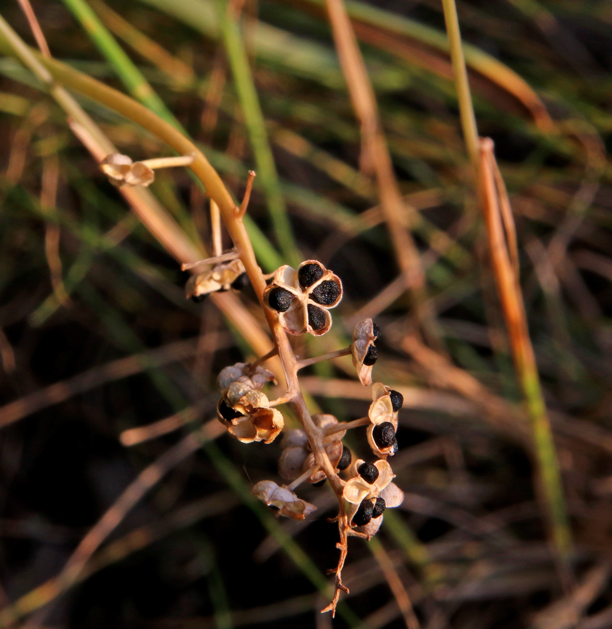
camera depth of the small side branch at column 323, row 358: 4 in.
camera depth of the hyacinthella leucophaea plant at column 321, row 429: 4 in.
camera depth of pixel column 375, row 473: 3 in.
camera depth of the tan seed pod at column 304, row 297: 3 in.
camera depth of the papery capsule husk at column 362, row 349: 4 in.
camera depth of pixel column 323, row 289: 3 in.
